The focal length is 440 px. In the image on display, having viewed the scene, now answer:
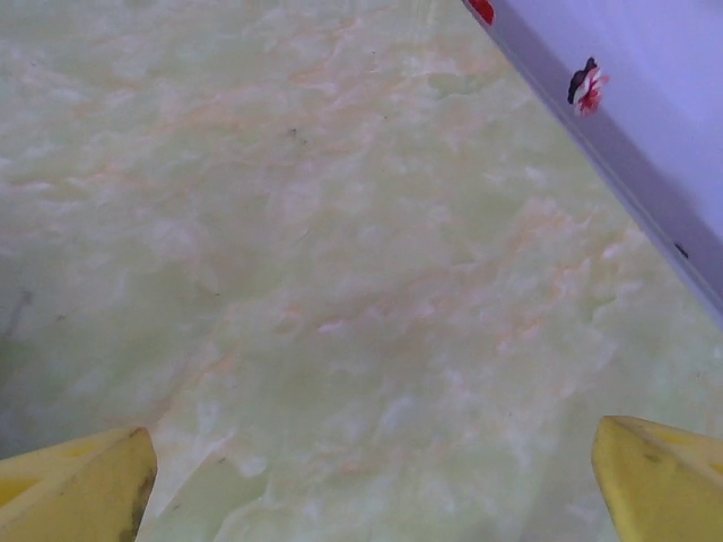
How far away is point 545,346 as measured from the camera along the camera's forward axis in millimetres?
237

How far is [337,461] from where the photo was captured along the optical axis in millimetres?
204

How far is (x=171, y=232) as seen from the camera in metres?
0.257

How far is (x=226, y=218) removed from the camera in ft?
0.866

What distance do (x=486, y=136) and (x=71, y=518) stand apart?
12.06 inches

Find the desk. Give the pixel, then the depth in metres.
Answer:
[340,283], 0.248 metres

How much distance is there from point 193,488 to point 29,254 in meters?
0.162

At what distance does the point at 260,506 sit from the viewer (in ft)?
0.634

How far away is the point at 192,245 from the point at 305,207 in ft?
0.229

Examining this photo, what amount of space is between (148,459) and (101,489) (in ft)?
0.055

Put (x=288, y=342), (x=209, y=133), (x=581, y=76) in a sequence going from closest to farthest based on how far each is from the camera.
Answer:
1. (x=288, y=342)
2. (x=209, y=133)
3. (x=581, y=76)

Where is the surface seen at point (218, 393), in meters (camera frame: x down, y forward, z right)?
(0.060, 0.215, -0.072)

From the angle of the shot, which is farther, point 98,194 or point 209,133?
point 209,133

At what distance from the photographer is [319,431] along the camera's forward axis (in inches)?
8.24

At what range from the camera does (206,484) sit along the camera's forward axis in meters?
0.196

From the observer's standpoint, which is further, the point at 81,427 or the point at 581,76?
the point at 581,76

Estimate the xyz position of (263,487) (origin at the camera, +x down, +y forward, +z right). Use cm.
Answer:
(9.7, 19.7, -4.5)

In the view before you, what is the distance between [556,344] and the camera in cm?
23.8
